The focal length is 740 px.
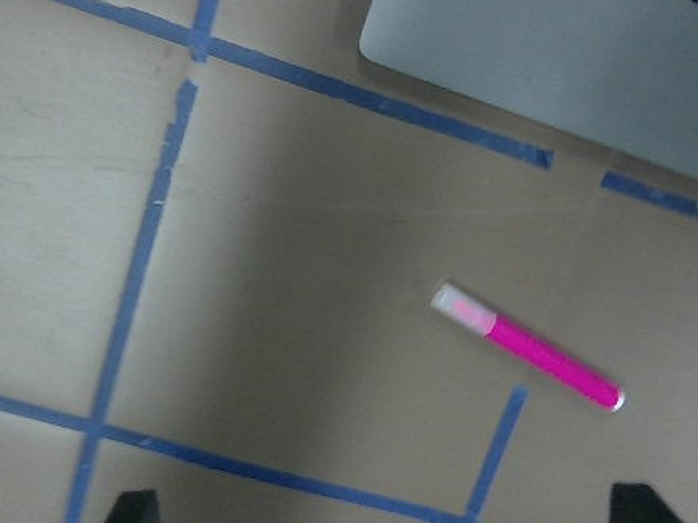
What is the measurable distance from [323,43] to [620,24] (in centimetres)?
16.1

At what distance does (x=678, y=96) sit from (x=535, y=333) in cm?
15.6

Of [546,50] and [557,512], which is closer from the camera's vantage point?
[546,50]

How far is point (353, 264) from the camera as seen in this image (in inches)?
16.91

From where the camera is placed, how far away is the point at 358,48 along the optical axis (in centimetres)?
39.6

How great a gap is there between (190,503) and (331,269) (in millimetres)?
175

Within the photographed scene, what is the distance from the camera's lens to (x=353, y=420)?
1.498 feet

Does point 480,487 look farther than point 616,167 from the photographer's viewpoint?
Yes

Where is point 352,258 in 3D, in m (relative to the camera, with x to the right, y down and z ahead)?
(0.002, -0.002, 0.428)

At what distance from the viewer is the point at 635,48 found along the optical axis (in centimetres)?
40.4

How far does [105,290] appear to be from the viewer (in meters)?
0.422

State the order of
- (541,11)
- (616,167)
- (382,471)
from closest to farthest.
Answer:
1. (541,11)
2. (616,167)
3. (382,471)

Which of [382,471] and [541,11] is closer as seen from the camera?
[541,11]

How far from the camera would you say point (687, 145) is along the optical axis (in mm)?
420

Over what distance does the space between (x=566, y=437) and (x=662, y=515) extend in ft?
1.167

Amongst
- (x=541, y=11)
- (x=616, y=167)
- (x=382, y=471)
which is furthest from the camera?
(x=382, y=471)

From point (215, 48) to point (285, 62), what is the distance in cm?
3.8

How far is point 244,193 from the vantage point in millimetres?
413

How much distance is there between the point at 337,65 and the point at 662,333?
0.832ft

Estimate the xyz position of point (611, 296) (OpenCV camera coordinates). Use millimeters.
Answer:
(156, 21, 448)

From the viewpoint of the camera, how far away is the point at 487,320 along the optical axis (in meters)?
0.437

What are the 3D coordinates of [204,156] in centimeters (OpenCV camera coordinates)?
(-8.0, -5.8, 40.5)

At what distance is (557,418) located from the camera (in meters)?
0.468
